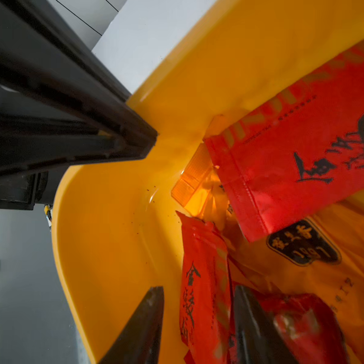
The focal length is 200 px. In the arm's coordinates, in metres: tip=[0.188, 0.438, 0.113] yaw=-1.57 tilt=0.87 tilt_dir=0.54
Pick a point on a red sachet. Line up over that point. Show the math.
Red sachet: at (203, 252)
Spot straight below the gripper: (216, 291)
Offset right in the picture ≈ -0.009 m
Offset up in the picture ≈ 0.019 m
Picture right, in the arm's axes = (cos(yaw), sin(yaw)) = (cos(-1.57), sin(-1.57)) = (0.001, -1.000)
Picture up, in the arm's axes = (-sin(yaw), cos(yaw)) = (1.000, 0.001)
Move = offset right * picture right + offset up * picture up = -0.009 * (0.001, -1.000) + 0.019 * (1.000, 0.001) = (0.019, 0.009) m
Goal = tip + move = (0.188, 0.438) + (0.019, 0.009) = (0.207, 0.447) m
Length of the move = sqrt(0.019^2 + 0.009^2) = 0.021 m
Lined up before moving (within 0.02 m)? 0.021 >= 0.02, so no
